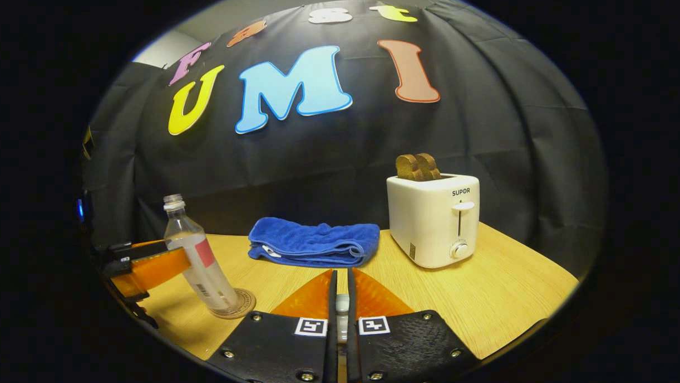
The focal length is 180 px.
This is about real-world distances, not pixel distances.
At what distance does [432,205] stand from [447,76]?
0.551m

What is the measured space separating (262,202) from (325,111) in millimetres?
324

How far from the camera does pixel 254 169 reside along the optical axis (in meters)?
0.445

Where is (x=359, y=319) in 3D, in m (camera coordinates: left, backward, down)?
(-0.010, -0.065, 0.070)

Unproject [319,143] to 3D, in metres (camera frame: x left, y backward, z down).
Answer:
(0.051, -0.431, -0.136)

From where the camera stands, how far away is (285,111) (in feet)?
1.350

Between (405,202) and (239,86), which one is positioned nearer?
(405,202)

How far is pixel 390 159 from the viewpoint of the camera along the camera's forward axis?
1.467ft

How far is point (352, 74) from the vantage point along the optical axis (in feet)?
1.323

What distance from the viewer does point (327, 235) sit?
1.353 ft

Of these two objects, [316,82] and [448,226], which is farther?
[316,82]

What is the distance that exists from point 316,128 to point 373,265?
0.377 metres

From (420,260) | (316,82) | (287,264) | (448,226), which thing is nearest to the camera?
(448,226)

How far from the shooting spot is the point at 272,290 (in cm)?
23.6

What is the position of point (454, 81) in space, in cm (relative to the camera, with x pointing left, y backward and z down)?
(-38.7, -39.8, -42.4)

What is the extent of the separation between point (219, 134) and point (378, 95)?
48.2 cm

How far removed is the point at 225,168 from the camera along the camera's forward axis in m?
0.446

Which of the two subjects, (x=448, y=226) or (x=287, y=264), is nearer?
(x=448, y=226)

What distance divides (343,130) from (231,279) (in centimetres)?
45.7

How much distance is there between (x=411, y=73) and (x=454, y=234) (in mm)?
525

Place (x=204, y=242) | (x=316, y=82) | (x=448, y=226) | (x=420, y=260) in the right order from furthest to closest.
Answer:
1. (x=316, y=82)
2. (x=420, y=260)
3. (x=448, y=226)
4. (x=204, y=242)

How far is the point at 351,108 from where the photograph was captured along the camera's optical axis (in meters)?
0.416

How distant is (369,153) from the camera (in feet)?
1.450
